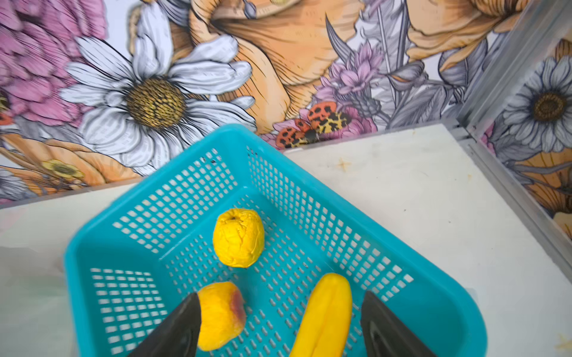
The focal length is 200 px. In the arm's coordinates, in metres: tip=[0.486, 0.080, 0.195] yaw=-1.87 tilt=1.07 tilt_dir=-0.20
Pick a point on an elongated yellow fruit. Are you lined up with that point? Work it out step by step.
Elongated yellow fruit: pixel (322, 311)
Going straight down, the gripper lands at: (301, 320)
Error right in the image ≈ 0.022 m
Error up in the image ≈ 0.006 m
Image right, in the arm's axes = (cos(yaw), sin(yaw)) = (cos(-1.87), sin(-1.87)) = (-0.295, -0.956)
Image up, in the arm's axes = (-sin(yaw), cos(yaw)) = (0.956, -0.295)
Move = error right * image right + error up * image up = 0.022 * (-0.295, -0.956) + 0.006 * (0.956, -0.295) = (-0.001, -0.023) m
Target = tip + move = (0.486, 0.080) + (-0.001, -0.023) = (0.485, 0.057) m
Length of the move = sqrt((-0.001)^2 + (-0.023)^2) = 0.023 m
Lined up (within 0.02 m)? 0.023 >= 0.02, so no
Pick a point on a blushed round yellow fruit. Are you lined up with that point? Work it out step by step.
Blushed round yellow fruit: pixel (221, 315)
Going straight down, the gripper lands at: (301, 320)
Error right in the image ≈ -0.083 m
Error up in the image ≈ 0.005 m
Image right, in the arm's axes = (cos(yaw), sin(yaw)) = (cos(-1.87), sin(-1.87)) = (-0.295, -0.956)
Image up, in the arm's axes = (-sin(yaw), cos(yaw)) = (0.956, -0.295)
Move = error right * image right + error up * image up = -0.083 * (-0.295, -0.956) + 0.005 * (0.956, -0.295) = (0.029, 0.078) m
Target = tip + move = (0.486, 0.080) + (0.029, 0.078) = (0.515, 0.158) m
Length of the move = sqrt(0.029^2 + 0.078^2) = 0.083 m
Lined up (within 0.02 m)? 0.083 >= 0.02, so no
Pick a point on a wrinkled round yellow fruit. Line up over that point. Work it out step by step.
Wrinkled round yellow fruit: pixel (239, 238)
Going straight down, the gripper lands at: (301, 320)
Error right in the image ≈ -0.067 m
Error up in the image ≈ 0.079 m
Image right, in the arm's axes = (cos(yaw), sin(yaw)) = (cos(-1.87), sin(-1.87)) = (-0.295, -0.956)
Image up, in the arm's axes = (-sin(yaw), cos(yaw)) = (0.956, -0.295)
Move = error right * image right + error up * image up = -0.067 * (-0.295, -0.956) + 0.079 * (0.956, -0.295) = (0.095, 0.041) m
Target = tip + move = (0.486, 0.080) + (0.095, 0.041) = (0.581, 0.121) m
Length of the move = sqrt(0.095^2 + 0.041^2) = 0.103 m
Already lined up (within 0.02 m)? 0.103 >= 0.02, so no
